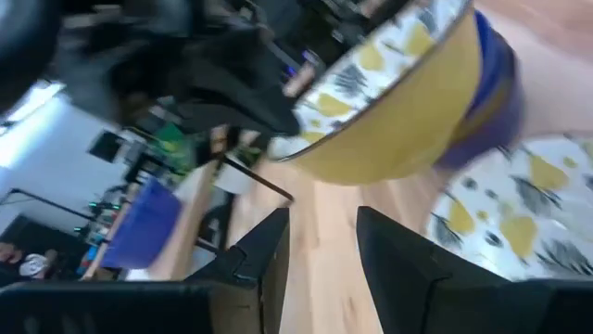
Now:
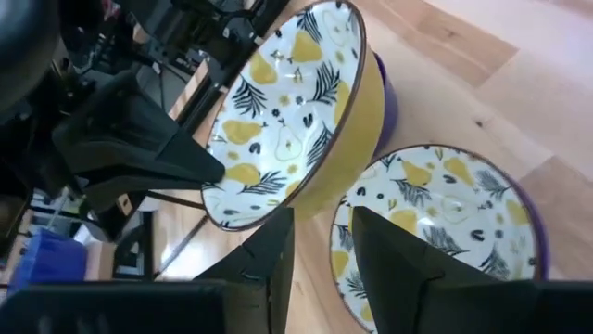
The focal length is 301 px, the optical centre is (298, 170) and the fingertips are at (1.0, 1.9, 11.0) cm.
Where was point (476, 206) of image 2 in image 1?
out of view
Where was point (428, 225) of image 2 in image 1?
[552, 240]
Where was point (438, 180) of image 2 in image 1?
[578, 183]
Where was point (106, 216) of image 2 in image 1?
[200, 151]
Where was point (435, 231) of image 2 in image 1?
[562, 248]
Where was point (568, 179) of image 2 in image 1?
out of view
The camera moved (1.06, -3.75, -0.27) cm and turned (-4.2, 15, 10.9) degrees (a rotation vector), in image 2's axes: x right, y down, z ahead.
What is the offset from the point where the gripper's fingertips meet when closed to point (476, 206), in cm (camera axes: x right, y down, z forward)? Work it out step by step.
Match in image 1: out of view, so can't triangulate
Estimated depth ≈ 18.7 cm
Right of the camera ≈ 11.2 cm
Down from the camera ≈ 2.3 cm
Offset = (right, down, depth) − fingertips = (11.2, 2.3, 18.7) − (1.0, 1.9, 11.0) = (10.2, 0.4, 7.7) cm
Is that point where the fingertips would close? no
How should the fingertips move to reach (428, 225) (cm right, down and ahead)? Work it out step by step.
Match in image 1: (552, 240)
Lens distortion: small
With the camera's turn undone = (552, 240) rotated by (4.2, -15, -10.9) degrees = (443, 174)
Disparity in y = 174 − 225 = -51 px
Pixels from centre = 174 − 170 = 4 px
Depth = (focal length × move down − pixels from centre × move ahead) / disparity = (301 × (-3.75) − 4 × (-0.27)) / (-51) = (-1128.75 − (-1.08)) / (-51) = -1127.67 / (-51) = 22.1 cm
Right of the camera = (x − centre x) × depth / focal length = (428 − 298) × 22.1 / 301 = 9.5 cm
Down from the camera = (y − centre y) × depth / focal length = (225 − 170) × 22.1 / 301 = 4.0 cm
Offset = (right, down, depth) − fingertips = (9.5, 4.0, 22.1) − (1.0, 1.9, 11.0) = (8.5, 2.1, 11.1) cm
Is that point where the fingertips would close? no
